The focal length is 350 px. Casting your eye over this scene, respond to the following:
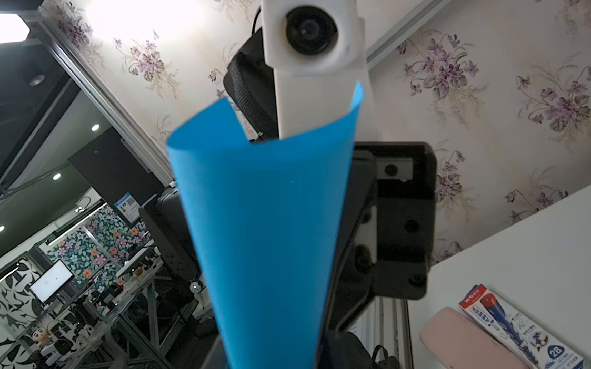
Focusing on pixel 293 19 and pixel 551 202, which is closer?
pixel 293 19

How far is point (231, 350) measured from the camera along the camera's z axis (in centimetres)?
7.8

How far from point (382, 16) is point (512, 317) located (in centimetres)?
47.6

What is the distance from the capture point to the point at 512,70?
24.45 inches

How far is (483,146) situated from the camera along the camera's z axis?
683 mm

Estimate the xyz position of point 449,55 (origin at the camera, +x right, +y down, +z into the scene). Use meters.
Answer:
(0.271, -0.217, 0.629)

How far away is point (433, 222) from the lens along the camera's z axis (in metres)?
0.160

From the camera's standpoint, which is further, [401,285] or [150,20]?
[150,20]

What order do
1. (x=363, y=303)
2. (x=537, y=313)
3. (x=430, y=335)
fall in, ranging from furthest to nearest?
(x=430, y=335)
(x=537, y=313)
(x=363, y=303)

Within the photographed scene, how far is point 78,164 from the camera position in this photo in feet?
2.764

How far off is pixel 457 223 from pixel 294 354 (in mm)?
747

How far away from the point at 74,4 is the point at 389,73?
677 millimetres

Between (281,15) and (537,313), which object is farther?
(537,313)

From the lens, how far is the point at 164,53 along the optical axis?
720 mm

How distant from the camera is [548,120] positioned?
64.2cm

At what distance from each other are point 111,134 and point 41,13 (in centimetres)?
29.3

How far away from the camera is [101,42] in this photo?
2.406 feet

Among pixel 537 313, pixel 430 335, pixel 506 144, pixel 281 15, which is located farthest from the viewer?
pixel 506 144

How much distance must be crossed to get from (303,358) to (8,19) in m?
0.857

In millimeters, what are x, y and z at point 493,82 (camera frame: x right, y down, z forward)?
(348, -172, 634)

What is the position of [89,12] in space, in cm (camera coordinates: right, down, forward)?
(-44.7, -34.7, 71.0)

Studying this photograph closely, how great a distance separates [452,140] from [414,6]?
9.62 inches

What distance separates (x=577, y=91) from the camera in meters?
0.615
